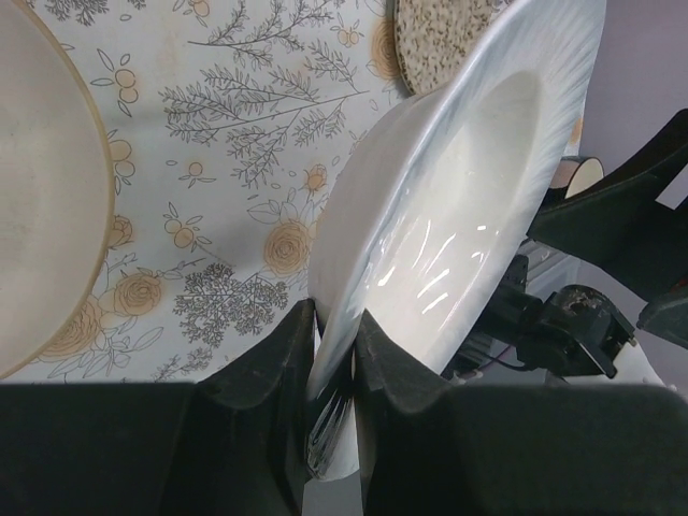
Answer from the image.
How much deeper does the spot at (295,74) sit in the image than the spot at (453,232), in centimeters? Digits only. 7.2
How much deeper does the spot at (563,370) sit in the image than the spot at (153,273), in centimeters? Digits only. 16.3
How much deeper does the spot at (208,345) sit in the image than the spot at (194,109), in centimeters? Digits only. 4.7
